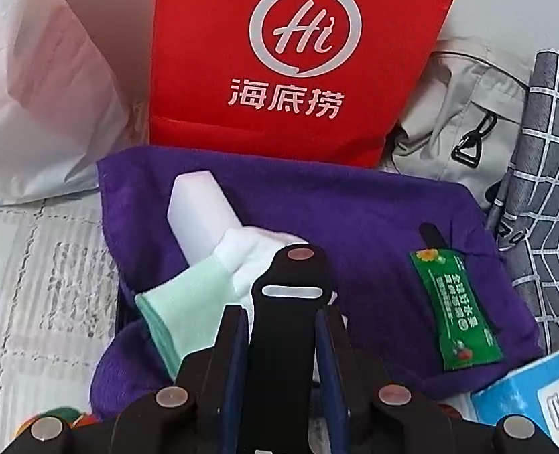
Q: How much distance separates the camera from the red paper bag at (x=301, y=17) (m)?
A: 0.274 m
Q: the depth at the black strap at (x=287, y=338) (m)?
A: 0.121 m
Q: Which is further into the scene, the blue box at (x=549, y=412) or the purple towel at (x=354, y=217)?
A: The purple towel
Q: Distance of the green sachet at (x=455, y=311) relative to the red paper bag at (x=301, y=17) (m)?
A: 0.274 m
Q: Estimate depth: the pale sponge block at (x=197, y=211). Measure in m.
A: 0.284 m
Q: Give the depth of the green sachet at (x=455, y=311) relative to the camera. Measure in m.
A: 0.334 m
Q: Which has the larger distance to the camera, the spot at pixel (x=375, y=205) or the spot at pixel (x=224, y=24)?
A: The spot at pixel (x=375, y=205)
